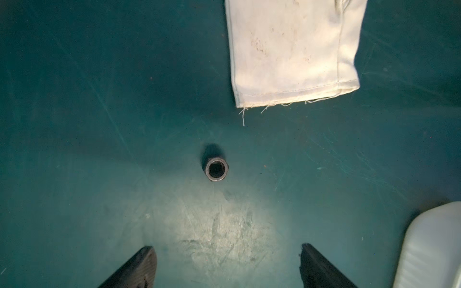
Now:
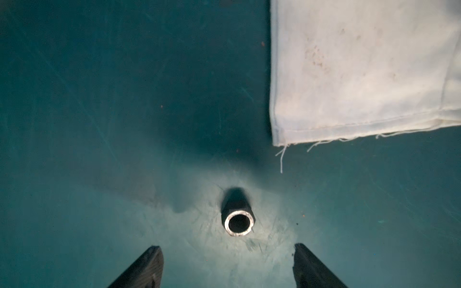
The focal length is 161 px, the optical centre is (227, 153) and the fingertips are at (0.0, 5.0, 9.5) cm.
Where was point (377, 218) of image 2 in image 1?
[316, 166]
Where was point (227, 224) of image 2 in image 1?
[207, 170]
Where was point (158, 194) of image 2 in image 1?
[149, 152]
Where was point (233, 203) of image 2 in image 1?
[211, 155]
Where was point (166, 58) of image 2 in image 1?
[154, 42]
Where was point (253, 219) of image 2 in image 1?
[227, 166]
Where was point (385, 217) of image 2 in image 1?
[321, 165]
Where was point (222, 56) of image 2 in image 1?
[195, 42]
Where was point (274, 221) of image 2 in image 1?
[243, 171]
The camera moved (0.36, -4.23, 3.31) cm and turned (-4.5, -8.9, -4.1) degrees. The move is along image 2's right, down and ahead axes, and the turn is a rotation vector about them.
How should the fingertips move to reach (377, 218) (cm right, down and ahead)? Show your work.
Same point in image 1: (316, 166)
Lens distortion: small
With the camera's turn undone = (316, 166) rotated by (4.5, 8.9, 4.1) degrees = (351, 162)
Shift in y = 162 - 218 = -56 px
Pixels from centre = 162 - 153 = 9 px
Depth = (focal length * move down - pixels from centre * move ahead) / shift = (161 * (-4.23) - 9 * 3.31) / (-56) = (-681.03 - 29.79) / (-56) = -710.82 / (-56) = 12.7 cm
Right of the camera ~ 11.8 cm
Down from the camera ~ 4.8 cm
Offset = (right, down, depth) - fingertips = (11.8, 4.8, 12.7) - (0.0, 5.0, 9.5) = (11.8, -0.2, 3.2) cm
Is that point where the fingertips would close? no
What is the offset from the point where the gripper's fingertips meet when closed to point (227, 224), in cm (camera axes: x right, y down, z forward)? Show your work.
Same point in image 1: (207, 170)
Lens distortion: small
With the camera's turn undone = (207, 170) rotated by (4.5, 8.9, 4.1) degrees = (231, 157)
Shift in y = 157 - 224 = -67 px
Pixels from centre = 157 - 153 = 4 px
Depth = (focal length * move down - pixels from centre * move ahead) / shift = (161 * (-4.23) - 4 * 3.31) / (-67) = (-681.03 - 13.24) / (-67) = -694.27 / (-67) = 10.4 cm
Right of the camera ~ 0.0 cm
Down from the camera ~ 4.2 cm
Offset = (right, down, depth) - fingertips = (0.0, 4.2, 10.4) - (0.0, 5.0, 9.5) = (0.0, -0.8, 0.9) cm
Is that point where the fingertips would close? maybe
